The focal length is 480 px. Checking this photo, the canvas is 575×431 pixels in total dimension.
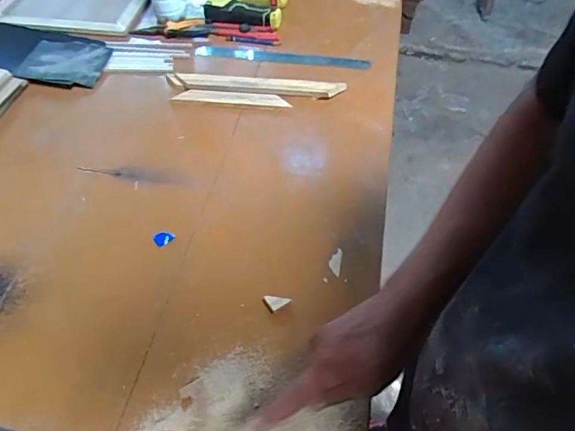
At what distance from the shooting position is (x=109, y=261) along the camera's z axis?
0.611 m

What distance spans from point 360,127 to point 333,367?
462mm

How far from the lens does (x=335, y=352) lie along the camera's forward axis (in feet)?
1.361

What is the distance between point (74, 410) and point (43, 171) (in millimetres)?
368

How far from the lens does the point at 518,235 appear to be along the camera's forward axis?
0.297 metres

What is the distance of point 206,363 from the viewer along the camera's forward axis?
53.2 centimetres

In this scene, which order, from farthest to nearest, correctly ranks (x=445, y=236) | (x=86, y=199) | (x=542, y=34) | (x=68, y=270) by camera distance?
(x=542, y=34), (x=86, y=199), (x=68, y=270), (x=445, y=236)

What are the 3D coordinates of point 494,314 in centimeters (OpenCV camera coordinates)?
(12.5, 6.0, 28.8)

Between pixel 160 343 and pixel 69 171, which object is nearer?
pixel 160 343

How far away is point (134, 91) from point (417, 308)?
0.622 metres

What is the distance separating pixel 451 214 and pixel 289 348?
9.09 inches

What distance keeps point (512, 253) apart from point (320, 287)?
0.314 metres

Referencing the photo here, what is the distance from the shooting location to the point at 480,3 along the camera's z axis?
2.424 metres

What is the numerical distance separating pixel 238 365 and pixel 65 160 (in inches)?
16.49

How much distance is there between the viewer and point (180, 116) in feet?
2.551

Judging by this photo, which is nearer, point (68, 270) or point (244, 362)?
point (244, 362)

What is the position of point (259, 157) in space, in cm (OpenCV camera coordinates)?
(-4.3, -8.9, 73.8)

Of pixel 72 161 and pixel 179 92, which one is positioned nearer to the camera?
pixel 72 161

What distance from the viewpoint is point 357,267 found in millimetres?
607

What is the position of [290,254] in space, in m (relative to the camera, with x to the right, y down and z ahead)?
(0.004, 0.051, 0.623)

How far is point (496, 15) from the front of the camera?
241.8cm

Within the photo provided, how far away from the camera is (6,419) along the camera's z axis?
1.593 ft

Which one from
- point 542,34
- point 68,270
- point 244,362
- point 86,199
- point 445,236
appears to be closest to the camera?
point 445,236
